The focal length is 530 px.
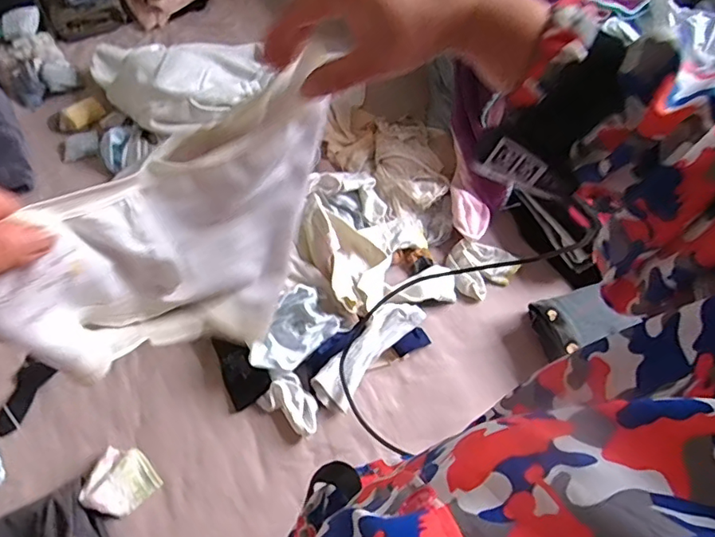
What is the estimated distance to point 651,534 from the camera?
189mm

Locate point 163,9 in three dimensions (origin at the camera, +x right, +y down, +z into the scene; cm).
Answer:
(-47.9, -63.8, 130.9)

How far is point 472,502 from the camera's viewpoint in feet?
0.789

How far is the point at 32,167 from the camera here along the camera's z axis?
1.078m

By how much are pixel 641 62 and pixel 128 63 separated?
1.060 m

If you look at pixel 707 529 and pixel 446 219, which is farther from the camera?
pixel 446 219

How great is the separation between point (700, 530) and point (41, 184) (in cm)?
118.4

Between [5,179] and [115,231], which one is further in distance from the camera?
[5,179]

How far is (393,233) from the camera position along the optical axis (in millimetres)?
1018

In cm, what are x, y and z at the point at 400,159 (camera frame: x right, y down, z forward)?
(9.0, -22.7, 109.8)

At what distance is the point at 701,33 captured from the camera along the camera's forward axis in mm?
889

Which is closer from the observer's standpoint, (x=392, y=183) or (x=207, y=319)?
(x=207, y=319)

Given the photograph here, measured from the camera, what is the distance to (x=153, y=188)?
0.328 meters

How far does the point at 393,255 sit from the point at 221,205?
65.8 cm

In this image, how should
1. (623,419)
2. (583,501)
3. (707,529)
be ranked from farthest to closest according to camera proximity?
(623,419)
(583,501)
(707,529)

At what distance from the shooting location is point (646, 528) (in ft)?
0.628

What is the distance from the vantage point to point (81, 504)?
74.6 centimetres

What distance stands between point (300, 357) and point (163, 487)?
0.924 ft

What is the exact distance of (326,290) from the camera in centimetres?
89.5

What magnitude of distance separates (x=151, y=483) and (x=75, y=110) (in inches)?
31.39

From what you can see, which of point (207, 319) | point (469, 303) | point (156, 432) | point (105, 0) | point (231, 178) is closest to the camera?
point (231, 178)

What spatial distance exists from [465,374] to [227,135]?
25.84 inches

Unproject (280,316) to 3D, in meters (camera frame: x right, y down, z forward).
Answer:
(-0.128, 0.079, 0.875)
